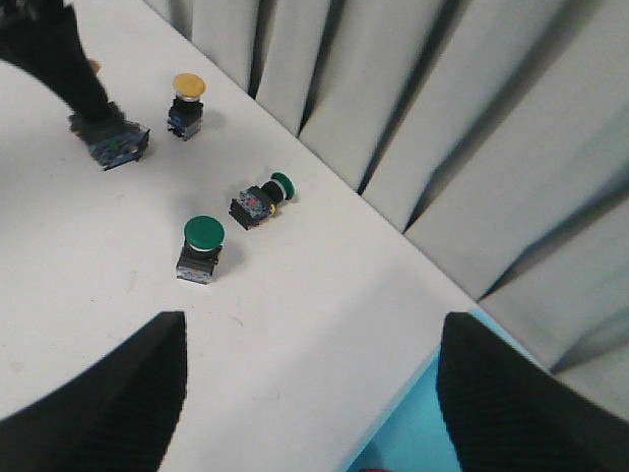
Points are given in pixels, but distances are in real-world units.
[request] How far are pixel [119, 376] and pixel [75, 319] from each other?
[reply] Roughly 43.8cm.
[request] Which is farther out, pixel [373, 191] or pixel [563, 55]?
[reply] Pixel [373, 191].
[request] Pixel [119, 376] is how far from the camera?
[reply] Roughly 8.3cm.
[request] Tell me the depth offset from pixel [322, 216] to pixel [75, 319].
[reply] Roughly -16.5cm.
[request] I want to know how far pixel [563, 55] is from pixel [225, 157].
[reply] Roughly 39.9cm.
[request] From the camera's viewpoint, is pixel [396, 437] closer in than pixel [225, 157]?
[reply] Yes.
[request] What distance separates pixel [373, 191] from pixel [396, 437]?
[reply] Roughly 30.1cm.
